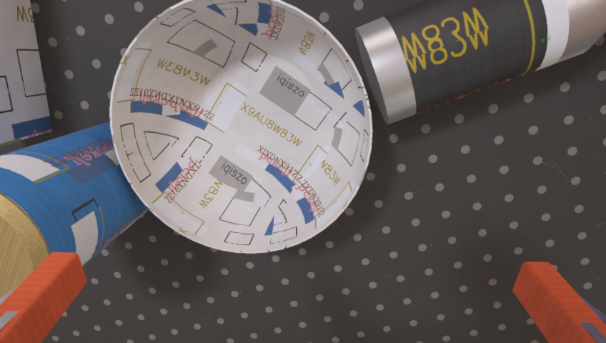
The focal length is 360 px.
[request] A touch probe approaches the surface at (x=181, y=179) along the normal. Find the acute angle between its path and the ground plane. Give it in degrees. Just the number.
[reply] 29
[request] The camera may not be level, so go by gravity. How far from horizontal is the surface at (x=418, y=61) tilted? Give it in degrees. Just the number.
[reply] 4
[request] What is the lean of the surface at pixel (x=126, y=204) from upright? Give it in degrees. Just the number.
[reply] 0
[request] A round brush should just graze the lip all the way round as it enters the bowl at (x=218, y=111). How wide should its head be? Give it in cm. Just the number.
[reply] 13
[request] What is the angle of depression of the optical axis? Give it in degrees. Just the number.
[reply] 71
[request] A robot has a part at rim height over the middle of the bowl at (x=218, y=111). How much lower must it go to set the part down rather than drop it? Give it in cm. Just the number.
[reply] 6
